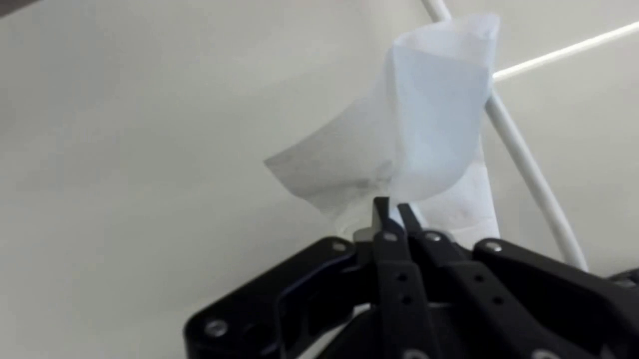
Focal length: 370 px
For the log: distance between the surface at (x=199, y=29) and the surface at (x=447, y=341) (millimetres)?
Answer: 257 mm or so.
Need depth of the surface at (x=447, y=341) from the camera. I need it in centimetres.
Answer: Roughly 8.3 cm from the viewpoint.
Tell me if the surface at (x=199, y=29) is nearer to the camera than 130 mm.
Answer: No.
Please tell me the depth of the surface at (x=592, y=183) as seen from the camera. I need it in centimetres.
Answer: The camera is 28.2 cm from the surface at (x=592, y=183).
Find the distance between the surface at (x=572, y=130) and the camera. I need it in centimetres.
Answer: It's roughly 27.4 cm from the lens.
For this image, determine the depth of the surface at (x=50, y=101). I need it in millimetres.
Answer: The depth is 272 mm.
